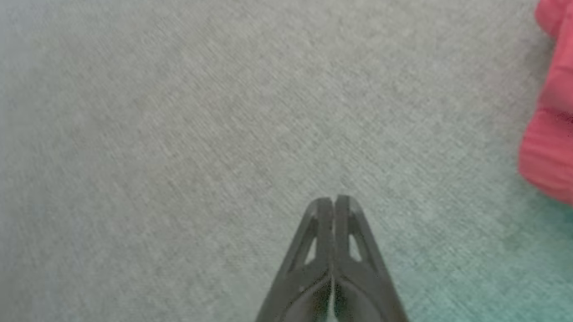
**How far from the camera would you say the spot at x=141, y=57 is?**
Somewhere near 219 mm.

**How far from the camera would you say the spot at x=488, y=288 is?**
Somewhere near 106 mm.

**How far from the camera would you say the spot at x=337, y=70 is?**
Somewhere near 170 mm.

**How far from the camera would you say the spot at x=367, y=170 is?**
Somewhere near 139 mm.

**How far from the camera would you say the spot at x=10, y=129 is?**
Somewhere near 218 mm.

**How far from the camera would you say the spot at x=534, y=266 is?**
Somewhere near 105 mm.

